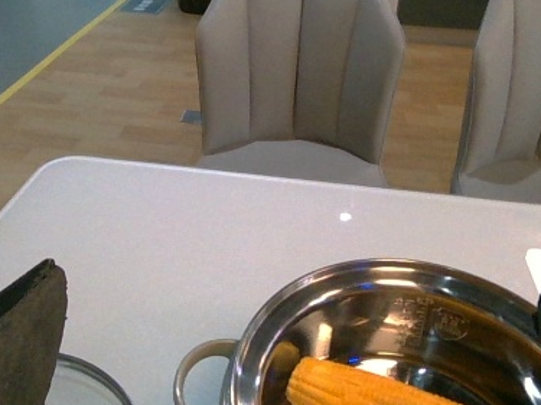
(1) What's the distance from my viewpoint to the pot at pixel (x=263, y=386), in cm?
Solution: 37.2
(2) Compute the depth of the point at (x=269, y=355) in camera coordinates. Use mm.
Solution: 387
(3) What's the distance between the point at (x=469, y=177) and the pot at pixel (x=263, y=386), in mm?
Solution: 1140
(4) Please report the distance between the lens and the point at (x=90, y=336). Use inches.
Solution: 22.2
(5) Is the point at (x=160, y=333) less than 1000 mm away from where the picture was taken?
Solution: Yes
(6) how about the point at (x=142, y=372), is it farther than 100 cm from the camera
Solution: No
